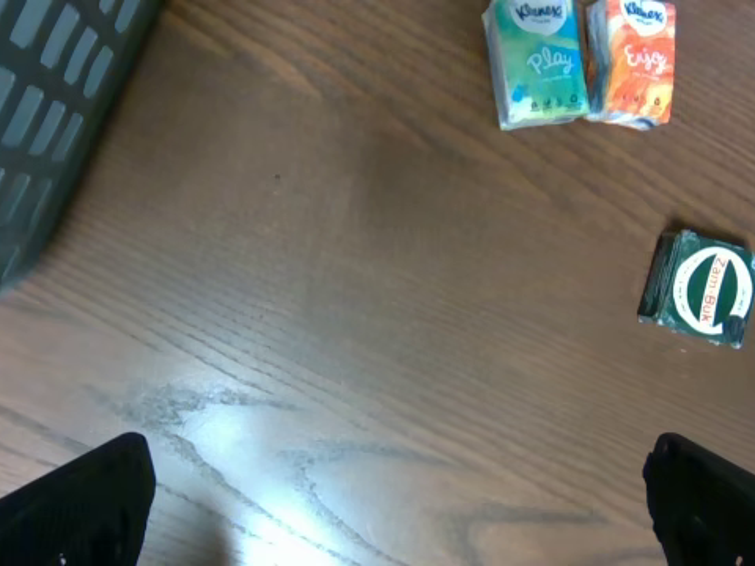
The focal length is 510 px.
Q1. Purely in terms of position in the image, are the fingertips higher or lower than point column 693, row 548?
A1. In the image, the fingertips appear higher than point column 693, row 548.

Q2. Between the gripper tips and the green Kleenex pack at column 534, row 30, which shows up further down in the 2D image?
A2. In the 2D image, the gripper tips appear further down.

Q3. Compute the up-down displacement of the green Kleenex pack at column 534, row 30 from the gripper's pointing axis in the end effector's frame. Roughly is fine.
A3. Estimate: 75 mm up.

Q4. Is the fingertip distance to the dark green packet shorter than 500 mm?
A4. yes

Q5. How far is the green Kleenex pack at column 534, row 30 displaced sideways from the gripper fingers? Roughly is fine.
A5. Close to 82 mm right.

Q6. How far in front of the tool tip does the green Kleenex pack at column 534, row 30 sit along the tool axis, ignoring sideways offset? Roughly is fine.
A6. Still 264 mm.

